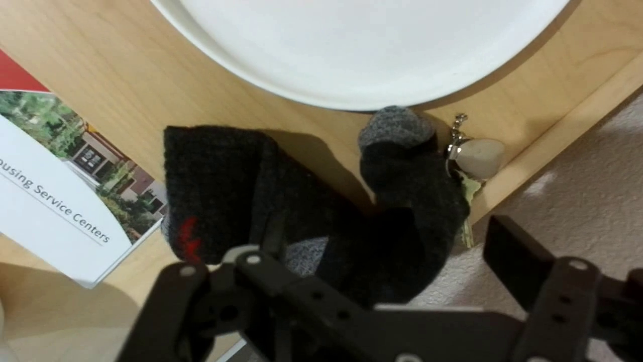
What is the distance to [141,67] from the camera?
0.642 ft

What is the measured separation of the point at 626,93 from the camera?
24.6 centimetres

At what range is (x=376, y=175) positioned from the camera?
19.8cm

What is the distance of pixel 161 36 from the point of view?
0.630 ft

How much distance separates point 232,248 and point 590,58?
0.252m

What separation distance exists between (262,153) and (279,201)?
0.086 ft

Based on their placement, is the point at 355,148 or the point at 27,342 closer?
the point at 355,148

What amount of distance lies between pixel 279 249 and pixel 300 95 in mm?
100

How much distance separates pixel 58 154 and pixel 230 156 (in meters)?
0.131

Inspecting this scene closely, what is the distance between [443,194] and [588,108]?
142 millimetres

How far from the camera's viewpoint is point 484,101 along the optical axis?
0.770ft

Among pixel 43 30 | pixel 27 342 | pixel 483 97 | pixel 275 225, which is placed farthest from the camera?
pixel 27 342

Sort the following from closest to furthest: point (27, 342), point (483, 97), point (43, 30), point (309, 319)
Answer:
point (309, 319)
point (43, 30)
point (483, 97)
point (27, 342)

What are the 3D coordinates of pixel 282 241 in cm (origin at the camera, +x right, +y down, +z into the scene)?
(-1.4, 2.1, 13.1)

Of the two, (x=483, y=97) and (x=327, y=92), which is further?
(x=483, y=97)

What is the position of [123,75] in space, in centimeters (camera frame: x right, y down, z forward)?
(-10.5, -5.7, 19.6)

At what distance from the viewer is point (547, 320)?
0.084 metres

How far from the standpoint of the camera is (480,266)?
33.2 cm

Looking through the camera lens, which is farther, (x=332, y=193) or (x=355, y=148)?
(x=355, y=148)

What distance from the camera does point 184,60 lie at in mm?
198

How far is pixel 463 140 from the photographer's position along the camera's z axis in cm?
23.7

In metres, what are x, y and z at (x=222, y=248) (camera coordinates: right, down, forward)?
(-0.053, 0.035, 0.198)

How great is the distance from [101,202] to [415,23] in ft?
0.749
